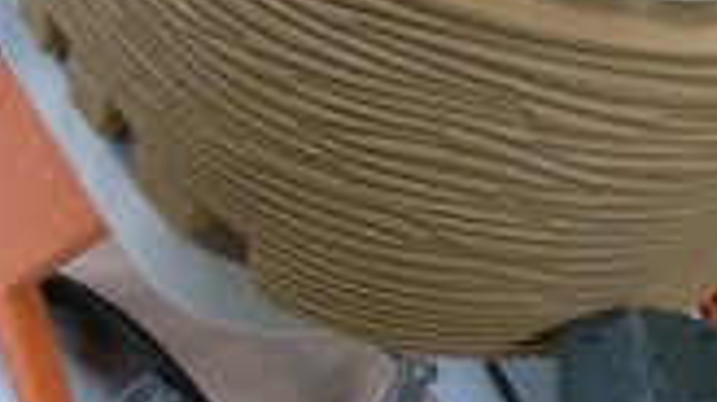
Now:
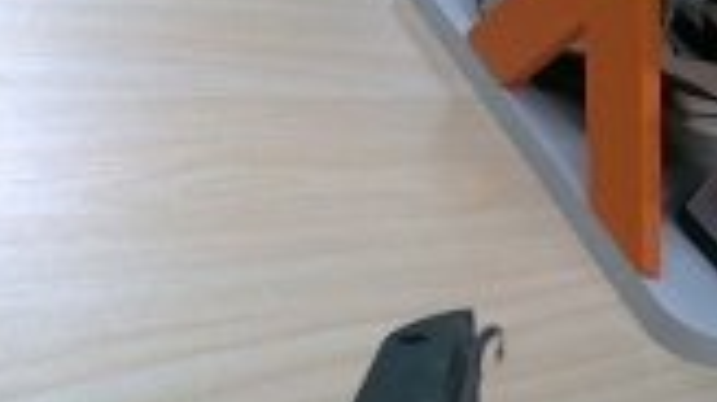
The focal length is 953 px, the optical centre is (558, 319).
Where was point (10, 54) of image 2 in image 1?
out of view
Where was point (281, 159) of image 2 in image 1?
out of view
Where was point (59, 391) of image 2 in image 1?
out of view
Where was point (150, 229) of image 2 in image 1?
out of view
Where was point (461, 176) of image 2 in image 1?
out of view
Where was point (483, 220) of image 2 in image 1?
out of view
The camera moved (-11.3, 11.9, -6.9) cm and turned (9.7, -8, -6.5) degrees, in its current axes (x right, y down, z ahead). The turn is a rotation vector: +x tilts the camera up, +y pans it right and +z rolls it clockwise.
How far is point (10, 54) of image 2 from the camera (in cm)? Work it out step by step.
Same point in image 1: out of view, so can't triangulate
Depth by eye ≈ 30.6 cm
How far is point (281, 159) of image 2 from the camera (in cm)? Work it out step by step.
Same point in image 1: out of view, so can't triangulate
Depth by eye ≈ 30.7 cm
